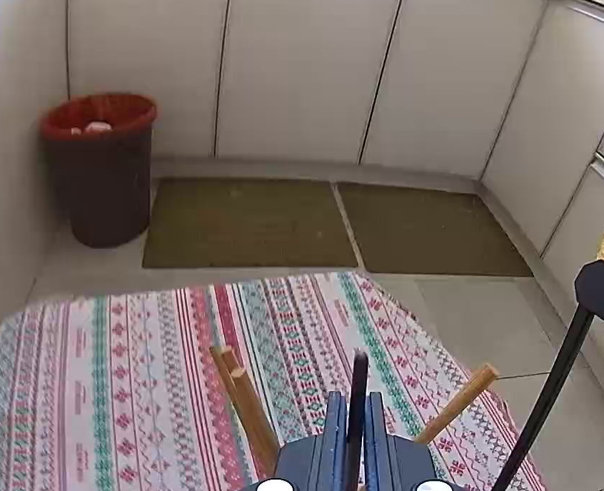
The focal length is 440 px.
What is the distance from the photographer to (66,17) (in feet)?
2.779

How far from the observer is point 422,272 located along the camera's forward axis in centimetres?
103.0

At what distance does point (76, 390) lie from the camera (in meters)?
0.396

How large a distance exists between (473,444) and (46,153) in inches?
39.63

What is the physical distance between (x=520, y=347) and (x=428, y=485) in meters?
0.940

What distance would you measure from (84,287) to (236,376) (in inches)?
30.33

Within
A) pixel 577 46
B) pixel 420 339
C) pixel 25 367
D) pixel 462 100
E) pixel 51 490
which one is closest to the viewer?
pixel 51 490

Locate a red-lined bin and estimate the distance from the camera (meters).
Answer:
(101, 168), 0.831 meters

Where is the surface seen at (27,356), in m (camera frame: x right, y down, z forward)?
(-0.315, 0.112, 0.416)

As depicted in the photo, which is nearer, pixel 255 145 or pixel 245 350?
pixel 245 350

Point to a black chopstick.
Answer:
(359, 375)

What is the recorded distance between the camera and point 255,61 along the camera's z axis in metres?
1.010

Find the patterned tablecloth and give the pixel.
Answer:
(108, 404)

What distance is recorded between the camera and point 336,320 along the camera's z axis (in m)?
0.512

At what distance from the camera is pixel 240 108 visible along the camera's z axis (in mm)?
1086

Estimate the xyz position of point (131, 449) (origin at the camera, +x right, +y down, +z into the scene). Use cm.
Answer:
(-16.6, 18.4, 35.8)

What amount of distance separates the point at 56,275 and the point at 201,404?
658 mm

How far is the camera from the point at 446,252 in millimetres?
1108

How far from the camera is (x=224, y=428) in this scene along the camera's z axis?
39.2cm

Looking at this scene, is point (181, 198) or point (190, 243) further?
point (181, 198)
